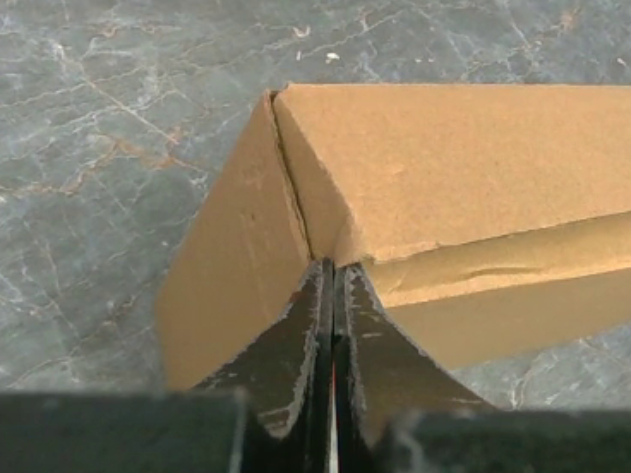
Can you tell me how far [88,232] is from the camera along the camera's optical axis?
0.322m

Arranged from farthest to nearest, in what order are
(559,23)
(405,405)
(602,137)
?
(559,23) > (602,137) > (405,405)

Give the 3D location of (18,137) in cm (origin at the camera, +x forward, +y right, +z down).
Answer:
(32.6, -14.3, -4.8)

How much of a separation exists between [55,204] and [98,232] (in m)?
0.024

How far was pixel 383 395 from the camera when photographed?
0.263 feet

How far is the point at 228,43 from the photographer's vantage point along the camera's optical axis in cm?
39.2

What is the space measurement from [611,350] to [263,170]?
322 mm

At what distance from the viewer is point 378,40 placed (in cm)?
43.8

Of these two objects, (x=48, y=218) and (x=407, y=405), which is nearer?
(x=407, y=405)

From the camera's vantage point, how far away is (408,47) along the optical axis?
447mm

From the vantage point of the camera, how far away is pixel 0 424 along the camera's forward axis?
3.4cm

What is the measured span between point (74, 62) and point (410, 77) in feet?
0.682

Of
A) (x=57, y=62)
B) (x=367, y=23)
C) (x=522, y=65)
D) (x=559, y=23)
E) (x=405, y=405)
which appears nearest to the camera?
(x=405, y=405)

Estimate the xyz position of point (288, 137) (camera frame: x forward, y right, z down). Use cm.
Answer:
(16.4, -0.6, -2.4)

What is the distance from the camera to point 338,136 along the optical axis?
0.161m

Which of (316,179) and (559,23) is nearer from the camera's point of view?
(316,179)

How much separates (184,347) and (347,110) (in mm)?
142

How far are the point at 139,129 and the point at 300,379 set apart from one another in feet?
0.952

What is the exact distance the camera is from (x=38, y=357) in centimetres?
29.5

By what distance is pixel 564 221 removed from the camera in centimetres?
15.9

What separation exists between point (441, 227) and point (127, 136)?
241 millimetres

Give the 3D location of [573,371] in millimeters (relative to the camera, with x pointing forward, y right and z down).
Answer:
(398, 153, 80)
